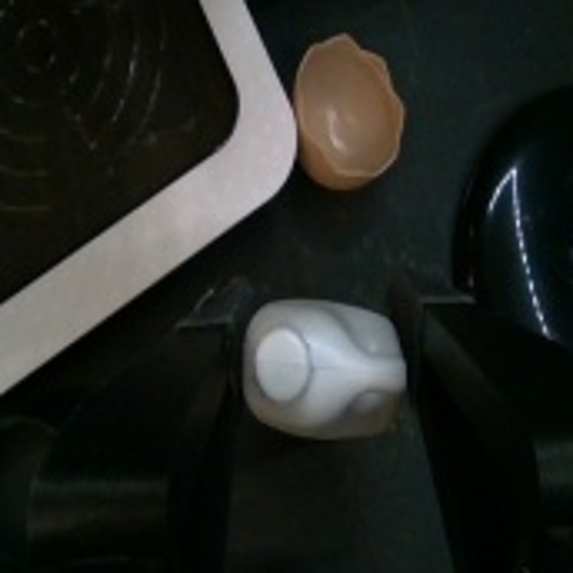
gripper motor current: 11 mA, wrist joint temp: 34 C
Q1. Camera-to-spot at (401, 464) range? A rough figure will do. Spell it out.
A1. eight inches

Q2. distance the stove @ (54, 94) and the spot at (528, 281)
A rough figure will do. Spell it out.
A2. seven inches

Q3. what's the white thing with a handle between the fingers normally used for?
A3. holding and pouring liquid

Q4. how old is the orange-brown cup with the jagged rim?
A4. can't tell from the photo

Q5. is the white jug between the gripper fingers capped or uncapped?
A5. capped

Q6. Depth estimate for the stove @ (54, 94), please. A rough figure will do. Spell it out.
A6. seven inches

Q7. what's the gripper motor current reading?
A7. The gripper motor current is 11 mA.

